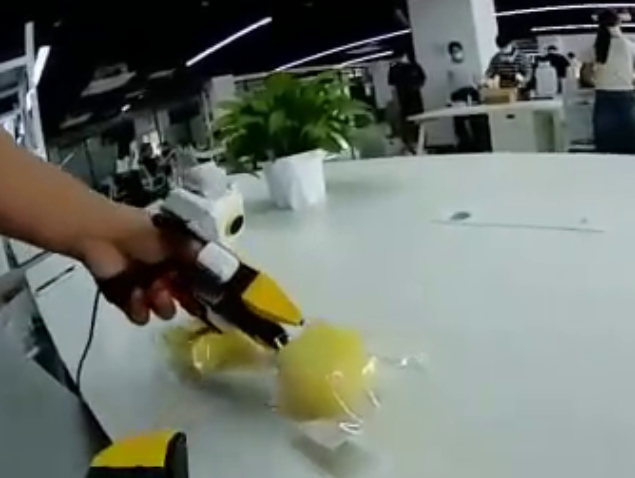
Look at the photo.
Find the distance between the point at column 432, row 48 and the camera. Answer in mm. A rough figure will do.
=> ~4832mm
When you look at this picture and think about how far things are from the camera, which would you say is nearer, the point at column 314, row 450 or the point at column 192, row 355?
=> the point at column 314, row 450
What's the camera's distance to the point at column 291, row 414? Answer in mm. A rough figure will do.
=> ~299mm
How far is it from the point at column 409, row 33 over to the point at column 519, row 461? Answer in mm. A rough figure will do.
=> ~6049mm
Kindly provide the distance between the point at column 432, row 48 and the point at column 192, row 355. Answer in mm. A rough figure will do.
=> ~5427mm
